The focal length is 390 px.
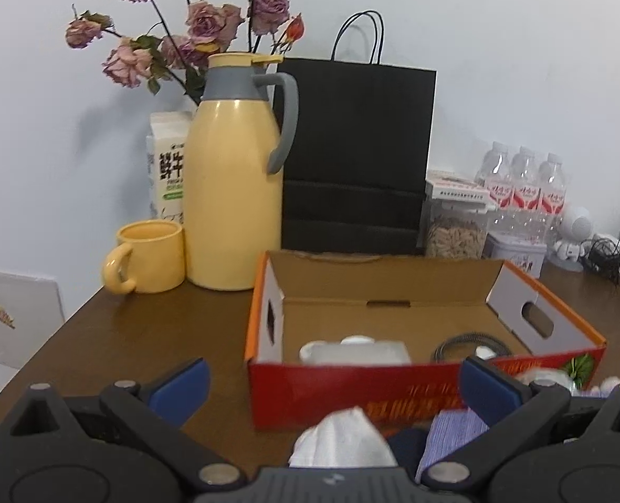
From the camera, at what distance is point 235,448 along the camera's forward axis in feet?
0.889

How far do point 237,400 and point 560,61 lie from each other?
0.830 metres

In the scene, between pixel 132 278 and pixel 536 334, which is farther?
pixel 132 278

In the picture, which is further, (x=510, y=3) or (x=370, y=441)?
(x=510, y=3)

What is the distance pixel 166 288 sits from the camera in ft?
1.681

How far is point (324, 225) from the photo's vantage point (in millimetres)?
643

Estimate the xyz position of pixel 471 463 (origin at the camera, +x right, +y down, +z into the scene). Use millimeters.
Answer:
(29, 39, 60)

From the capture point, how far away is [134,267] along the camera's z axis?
19.18 inches

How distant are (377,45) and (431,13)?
0.417 feet

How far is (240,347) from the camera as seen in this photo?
403 mm

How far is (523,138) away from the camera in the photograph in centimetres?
67.8

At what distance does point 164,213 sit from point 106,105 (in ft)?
1.112

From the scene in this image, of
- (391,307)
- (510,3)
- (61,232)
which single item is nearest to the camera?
(391,307)

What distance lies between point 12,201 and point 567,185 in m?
1.309

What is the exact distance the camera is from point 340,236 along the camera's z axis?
64.6 cm

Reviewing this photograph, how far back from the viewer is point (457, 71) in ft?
2.124

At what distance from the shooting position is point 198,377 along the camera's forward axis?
0.125m

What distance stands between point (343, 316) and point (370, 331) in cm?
4.4

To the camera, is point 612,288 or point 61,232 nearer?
point 612,288

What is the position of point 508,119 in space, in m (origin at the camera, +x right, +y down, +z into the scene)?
(0.385, -0.263, 0.669)

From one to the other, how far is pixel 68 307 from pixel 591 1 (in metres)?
1.439

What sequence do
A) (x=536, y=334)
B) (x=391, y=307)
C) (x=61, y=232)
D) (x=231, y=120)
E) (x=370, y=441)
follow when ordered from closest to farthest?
(x=370, y=441) → (x=536, y=334) → (x=231, y=120) → (x=391, y=307) → (x=61, y=232)

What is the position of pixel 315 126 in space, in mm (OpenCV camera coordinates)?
(8, -198, 601)
